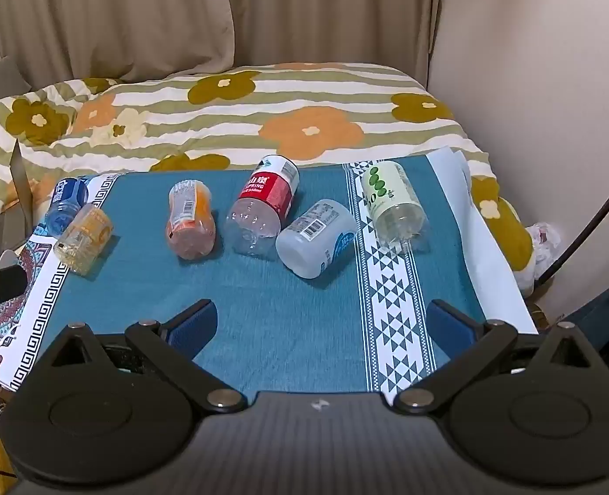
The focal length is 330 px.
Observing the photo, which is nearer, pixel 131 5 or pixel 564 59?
pixel 564 59

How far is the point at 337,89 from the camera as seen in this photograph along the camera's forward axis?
40.49 inches

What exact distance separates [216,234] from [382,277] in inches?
8.12

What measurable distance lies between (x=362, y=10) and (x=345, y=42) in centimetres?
17.3

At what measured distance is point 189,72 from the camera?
122.5cm

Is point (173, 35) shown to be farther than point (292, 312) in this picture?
Yes

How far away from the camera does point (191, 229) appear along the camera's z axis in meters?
0.342

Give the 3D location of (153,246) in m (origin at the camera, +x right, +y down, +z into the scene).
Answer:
(-0.196, 0.001, 0.394)

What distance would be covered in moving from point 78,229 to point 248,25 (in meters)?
1.259

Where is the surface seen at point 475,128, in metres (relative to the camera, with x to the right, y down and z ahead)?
(0.601, -0.413, 0.986)

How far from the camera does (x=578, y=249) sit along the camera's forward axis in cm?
59.1

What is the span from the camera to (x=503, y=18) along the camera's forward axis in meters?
0.661

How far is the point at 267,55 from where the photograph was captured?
1.284 meters

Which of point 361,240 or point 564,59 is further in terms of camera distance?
point 564,59

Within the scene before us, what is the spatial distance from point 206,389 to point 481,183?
2.233ft

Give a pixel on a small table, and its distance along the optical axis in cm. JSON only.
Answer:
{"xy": [490, 263], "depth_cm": 30.0}

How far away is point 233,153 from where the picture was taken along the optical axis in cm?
82.1

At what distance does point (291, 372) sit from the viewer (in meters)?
0.292
